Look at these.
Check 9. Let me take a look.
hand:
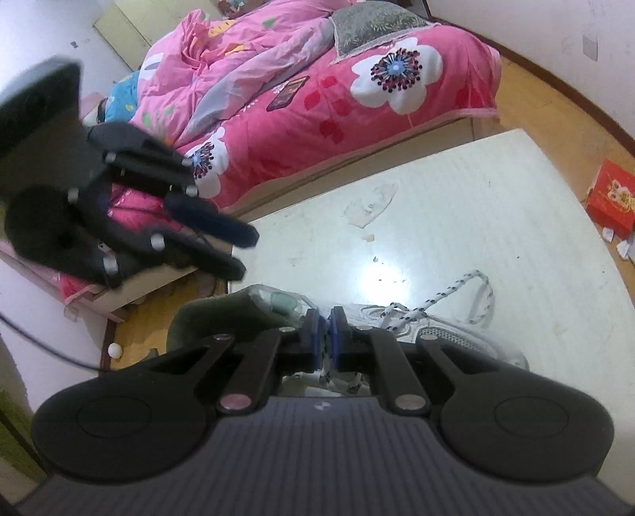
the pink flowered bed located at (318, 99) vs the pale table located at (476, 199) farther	The pink flowered bed
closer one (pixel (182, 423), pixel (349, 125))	Pixel (182, 423)
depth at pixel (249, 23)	37 inches
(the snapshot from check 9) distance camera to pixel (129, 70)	88 inches
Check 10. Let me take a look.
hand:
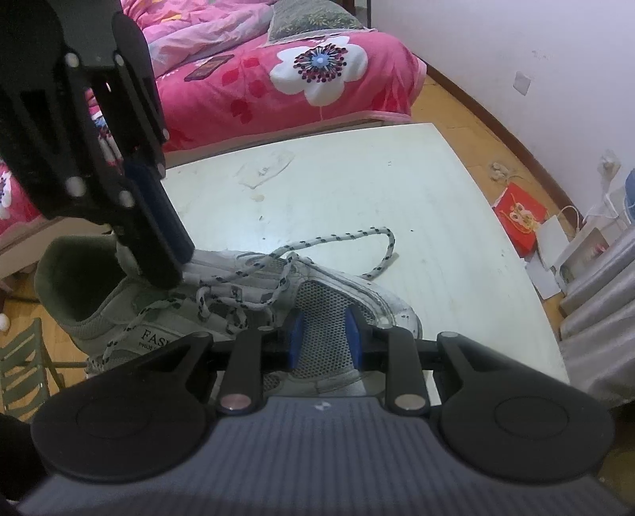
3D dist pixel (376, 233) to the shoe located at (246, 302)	6 inches
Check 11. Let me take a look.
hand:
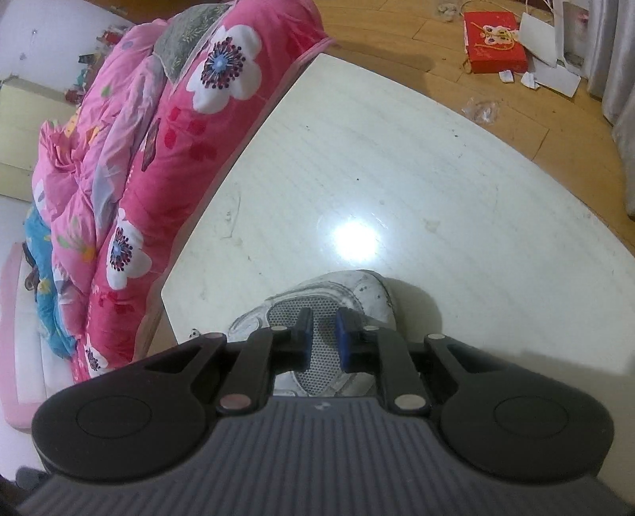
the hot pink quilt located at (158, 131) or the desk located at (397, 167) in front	The desk
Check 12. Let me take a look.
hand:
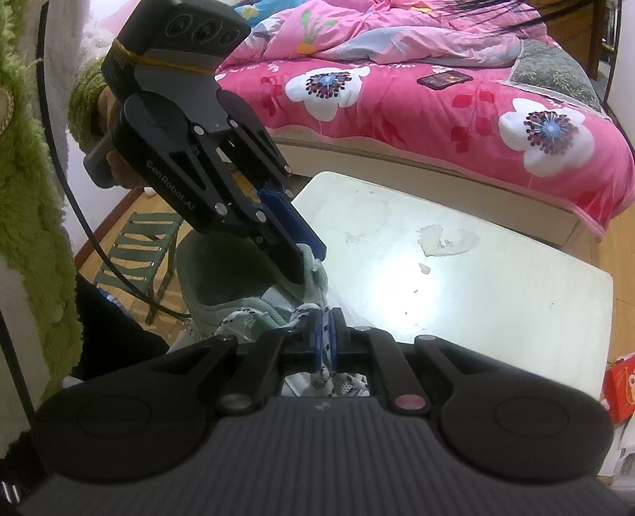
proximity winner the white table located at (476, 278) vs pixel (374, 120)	The white table located at (476, 278)
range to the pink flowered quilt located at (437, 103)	24 inches
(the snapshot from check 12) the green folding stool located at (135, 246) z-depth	32 inches
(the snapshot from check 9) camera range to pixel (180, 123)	35 inches
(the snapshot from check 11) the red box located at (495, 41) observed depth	24 inches
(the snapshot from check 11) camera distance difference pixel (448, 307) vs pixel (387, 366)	4 inches
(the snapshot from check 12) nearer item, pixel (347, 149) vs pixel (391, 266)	Pixel (391, 266)
